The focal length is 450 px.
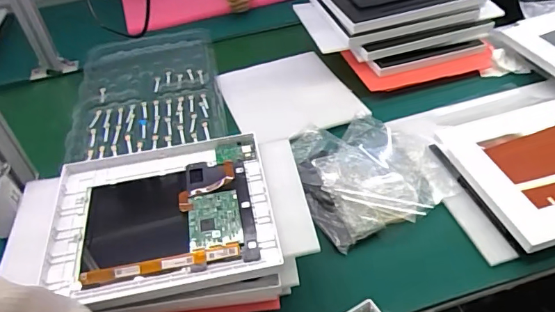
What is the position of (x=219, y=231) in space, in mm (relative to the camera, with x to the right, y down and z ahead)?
(-80, 104, 621)

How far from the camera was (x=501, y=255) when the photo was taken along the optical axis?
0.657 meters

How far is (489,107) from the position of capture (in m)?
0.856

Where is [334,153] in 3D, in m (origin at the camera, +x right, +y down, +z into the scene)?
(0.102, -0.004, 0.811)

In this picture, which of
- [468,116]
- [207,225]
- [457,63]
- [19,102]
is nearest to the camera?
[207,225]

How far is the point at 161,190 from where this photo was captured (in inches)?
58.07

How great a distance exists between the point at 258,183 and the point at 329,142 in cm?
20.0

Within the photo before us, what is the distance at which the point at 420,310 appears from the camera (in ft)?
2.018

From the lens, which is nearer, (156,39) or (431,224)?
(431,224)

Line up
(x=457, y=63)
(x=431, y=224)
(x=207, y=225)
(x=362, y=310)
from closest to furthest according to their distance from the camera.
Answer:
(x=362, y=310) < (x=207, y=225) < (x=431, y=224) < (x=457, y=63)

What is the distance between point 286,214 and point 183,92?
1.809 feet

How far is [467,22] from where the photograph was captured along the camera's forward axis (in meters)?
1.029

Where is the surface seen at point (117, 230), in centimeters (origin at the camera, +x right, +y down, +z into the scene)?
(-49.7, 23.0, 139.8)

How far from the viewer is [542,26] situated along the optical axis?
3.494ft

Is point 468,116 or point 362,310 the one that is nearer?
point 362,310

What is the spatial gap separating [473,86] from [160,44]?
86.6cm

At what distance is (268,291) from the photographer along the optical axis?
1.894 feet

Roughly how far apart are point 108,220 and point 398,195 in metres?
1.028

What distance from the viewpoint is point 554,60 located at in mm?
978

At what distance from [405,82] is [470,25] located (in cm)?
20.5

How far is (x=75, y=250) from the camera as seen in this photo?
636mm

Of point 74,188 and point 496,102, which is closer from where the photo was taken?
point 74,188

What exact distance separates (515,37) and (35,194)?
1.039m
